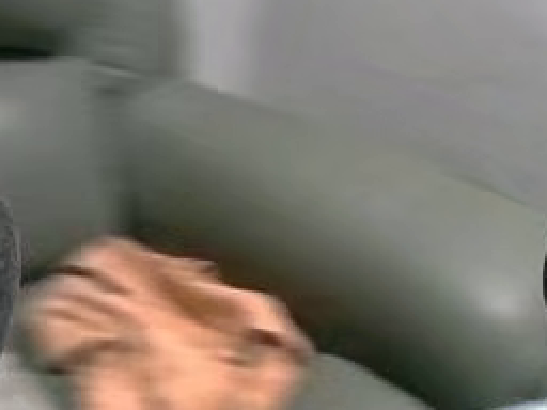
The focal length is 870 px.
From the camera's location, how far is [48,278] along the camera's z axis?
88.0cm

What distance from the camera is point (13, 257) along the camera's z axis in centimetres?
10.3

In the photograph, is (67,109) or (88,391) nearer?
(88,391)

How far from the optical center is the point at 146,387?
2.459ft

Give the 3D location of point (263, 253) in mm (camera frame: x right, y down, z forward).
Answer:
(-11, 47, 869)

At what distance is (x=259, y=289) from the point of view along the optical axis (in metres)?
0.871

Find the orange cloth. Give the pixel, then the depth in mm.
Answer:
[163, 347], 782 mm

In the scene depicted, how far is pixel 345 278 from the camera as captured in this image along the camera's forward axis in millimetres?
830

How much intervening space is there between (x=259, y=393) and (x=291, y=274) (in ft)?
0.434

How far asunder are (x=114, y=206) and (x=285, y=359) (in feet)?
0.933

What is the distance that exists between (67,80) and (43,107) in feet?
0.171

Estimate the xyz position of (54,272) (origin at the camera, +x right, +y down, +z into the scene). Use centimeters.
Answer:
(-22.7, 6.9, 88.8)

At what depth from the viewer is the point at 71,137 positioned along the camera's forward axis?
91.8 centimetres

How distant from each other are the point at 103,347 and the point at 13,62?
325mm

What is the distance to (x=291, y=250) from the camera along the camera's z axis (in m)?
0.856

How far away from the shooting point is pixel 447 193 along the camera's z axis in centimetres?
89.5
